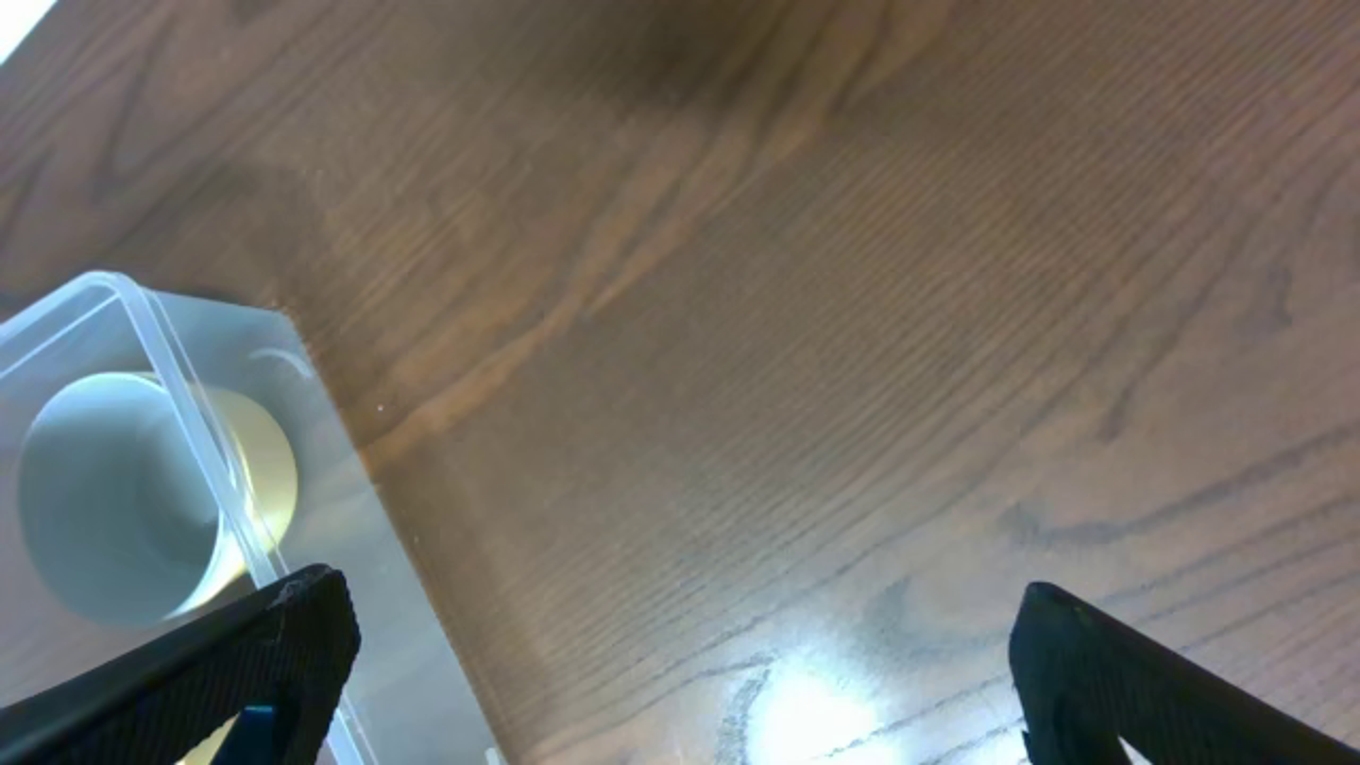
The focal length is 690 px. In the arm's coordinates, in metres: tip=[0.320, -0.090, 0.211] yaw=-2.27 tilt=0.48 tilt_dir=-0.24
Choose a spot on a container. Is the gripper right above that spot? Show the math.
Container: pixel (107, 326)
Spot straight below the gripper: (785, 455)
Offset right in the picture ≈ -0.292 m
Offset up in the picture ≈ 0.057 m
Picture right, in the arm's axes = (cos(yaw), sin(yaw)) = (cos(-2.27), sin(-2.27)) = (-0.644, -0.765)
Picture up, in the arm's axes = (-sin(yaw), cos(yaw)) = (0.765, -0.644)
Move = offset right · picture right + offset up · picture up = -0.292 · (-0.644, -0.765) + 0.057 · (0.765, -0.644) = (0.232, 0.187) m
Goal = tip + move = (0.320, -0.090) + (0.232, 0.187) = (0.552, 0.097) m
Length of the move = √(0.232² + 0.187²) = 0.298 m
Lined up (within 0.02 m)? 0.298 ≥ 0.02, so no
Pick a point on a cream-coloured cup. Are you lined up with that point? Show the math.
Cream-coloured cup: pixel (134, 551)
Spot straight below the gripper: (785, 455)
Offset right in the picture ≈ -0.329 m
Offset up in the picture ≈ -0.056 m
Picture right, in the arm's axes = (cos(yaw), sin(yaw)) = (cos(-2.27), sin(-2.27)) = (-0.644, -0.765)
Picture up, in the arm's axes = (-sin(yaw), cos(yaw)) = (0.765, -0.644)
Move = offset right · picture right + offset up · picture up = -0.329 · (-0.644, -0.765) + (-0.056) · (0.765, -0.644) = (0.169, 0.288) m
Goal = tip + move = (0.320, -0.090) + (0.169, 0.288) = (0.489, 0.198) m
Length of the move = √(0.169² + 0.288²) = 0.334 m
Lined up (within 0.02 m)? 0.334 ≥ 0.02, so no
